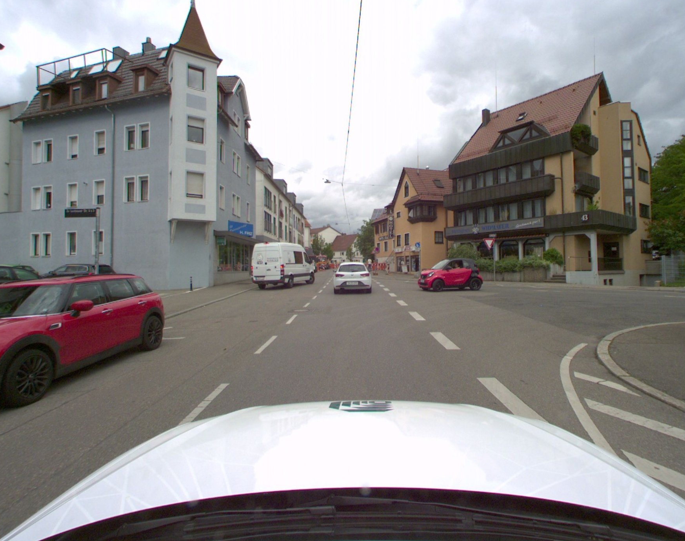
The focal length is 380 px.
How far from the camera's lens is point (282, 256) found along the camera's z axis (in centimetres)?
2107

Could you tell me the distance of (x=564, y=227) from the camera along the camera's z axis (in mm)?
24888

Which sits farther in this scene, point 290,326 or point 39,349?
point 290,326

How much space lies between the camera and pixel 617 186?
26861 millimetres

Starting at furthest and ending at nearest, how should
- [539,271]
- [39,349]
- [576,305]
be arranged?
[539,271] → [576,305] → [39,349]

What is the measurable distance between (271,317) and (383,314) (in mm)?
3124

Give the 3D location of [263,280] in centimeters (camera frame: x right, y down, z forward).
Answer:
(-435, 53, 2123)

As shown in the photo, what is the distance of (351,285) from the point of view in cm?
1654

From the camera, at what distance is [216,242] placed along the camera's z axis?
78.7 ft

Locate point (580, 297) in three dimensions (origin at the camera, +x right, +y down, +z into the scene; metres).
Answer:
(8.32, 0.93, 13.02)

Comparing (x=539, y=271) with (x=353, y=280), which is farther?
(x=539, y=271)

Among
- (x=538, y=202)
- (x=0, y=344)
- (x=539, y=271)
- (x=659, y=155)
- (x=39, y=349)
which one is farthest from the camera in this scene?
(x=659, y=155)

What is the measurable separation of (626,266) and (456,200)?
1323 cm

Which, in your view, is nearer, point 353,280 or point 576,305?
point 576,305

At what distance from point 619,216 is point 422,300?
1939 cm

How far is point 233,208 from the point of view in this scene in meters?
28.2

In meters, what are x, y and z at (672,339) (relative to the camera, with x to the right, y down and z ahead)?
(5.71, 1.17, 6.44)

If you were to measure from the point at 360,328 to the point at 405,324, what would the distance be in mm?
1203

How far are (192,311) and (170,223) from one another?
10.5 m

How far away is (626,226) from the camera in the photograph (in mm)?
25209

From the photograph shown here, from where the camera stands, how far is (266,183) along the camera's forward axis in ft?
142

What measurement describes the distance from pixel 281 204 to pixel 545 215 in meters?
36.3

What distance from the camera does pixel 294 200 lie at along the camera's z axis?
6669cm
